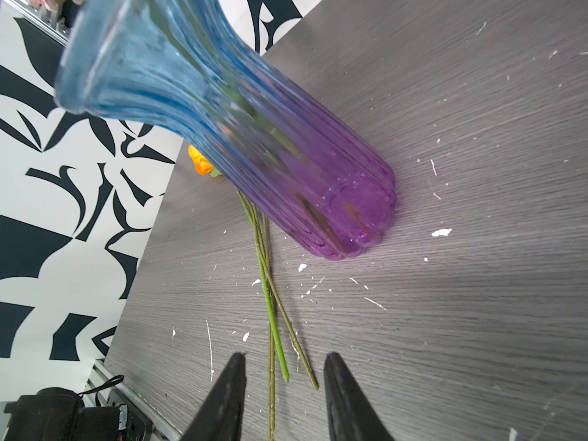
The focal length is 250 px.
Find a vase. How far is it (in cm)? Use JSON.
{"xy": [158, 65], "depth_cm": 10.5}
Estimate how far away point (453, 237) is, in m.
0.182
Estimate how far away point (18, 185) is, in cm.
57.9
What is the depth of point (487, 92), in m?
0.204
